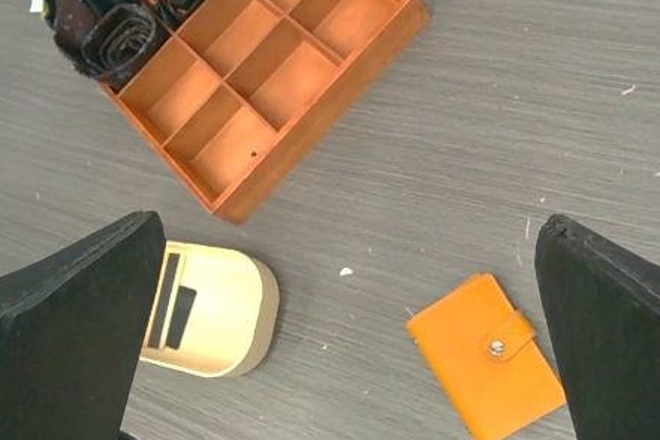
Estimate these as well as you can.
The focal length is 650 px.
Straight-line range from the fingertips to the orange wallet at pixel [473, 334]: 0.359 metres.
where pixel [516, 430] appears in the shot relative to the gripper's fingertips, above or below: Below.
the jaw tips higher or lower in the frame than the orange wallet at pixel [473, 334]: Higher.
